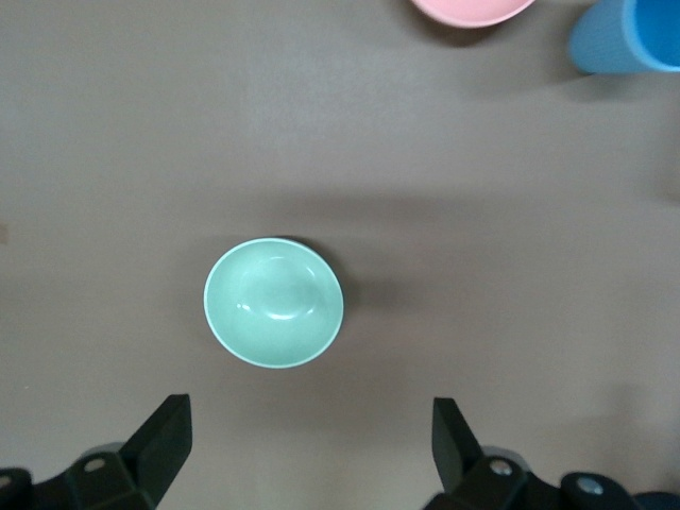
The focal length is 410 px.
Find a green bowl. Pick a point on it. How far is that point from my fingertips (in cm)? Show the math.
Where the fingertips would meet: at (315, 406), depth ≈ 16.4 cm
Green bowl: at (274, 302), depth ≈ 44.6 cm
Forward = object depth - fingertip depth = 44.6 - 16.4 = 28.2 cm
Right of the fingertips ≈ -6.3 cm
Down from the fingertips ≈ -1.0 cm
Distance = √(forward² + right² + down²) = √(28.2² + (-6.3)² + (-1.0)²) = 28.9 cm
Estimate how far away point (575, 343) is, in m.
0.457
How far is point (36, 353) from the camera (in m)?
0.481
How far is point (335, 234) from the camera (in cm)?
43.1
